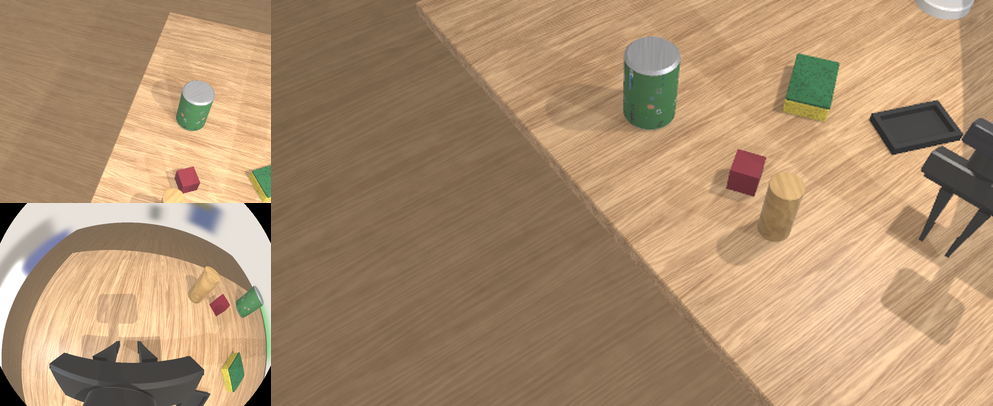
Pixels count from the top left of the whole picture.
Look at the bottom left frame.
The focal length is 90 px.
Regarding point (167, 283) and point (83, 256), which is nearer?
point (167, 283)

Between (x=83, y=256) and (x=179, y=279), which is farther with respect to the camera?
(x=83, y=256)

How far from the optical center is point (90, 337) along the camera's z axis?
159mm

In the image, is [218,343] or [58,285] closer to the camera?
[218,343]

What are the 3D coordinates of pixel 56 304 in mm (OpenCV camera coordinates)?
(-218, 2, 190)

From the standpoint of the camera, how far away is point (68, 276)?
239 millimetres

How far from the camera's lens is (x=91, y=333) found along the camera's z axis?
162mm

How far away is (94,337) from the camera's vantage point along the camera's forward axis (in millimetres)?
159

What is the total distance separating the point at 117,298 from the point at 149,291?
0.245 ft

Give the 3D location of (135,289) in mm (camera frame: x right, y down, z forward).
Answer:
(0, -36, 212)

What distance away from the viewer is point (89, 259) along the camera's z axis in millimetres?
275

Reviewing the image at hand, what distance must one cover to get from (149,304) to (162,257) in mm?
197

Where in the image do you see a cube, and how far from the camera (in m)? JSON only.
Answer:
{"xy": [220, 304], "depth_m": 0.160}

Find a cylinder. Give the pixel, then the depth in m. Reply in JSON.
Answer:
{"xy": [204, 285], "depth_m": 0.145}

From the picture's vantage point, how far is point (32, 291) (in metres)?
1.216

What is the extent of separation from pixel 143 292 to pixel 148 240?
2384 mm

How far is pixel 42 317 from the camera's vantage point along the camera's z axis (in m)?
0.171

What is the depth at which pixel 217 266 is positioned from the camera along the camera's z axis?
1658 mm

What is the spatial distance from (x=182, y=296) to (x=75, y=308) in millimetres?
258
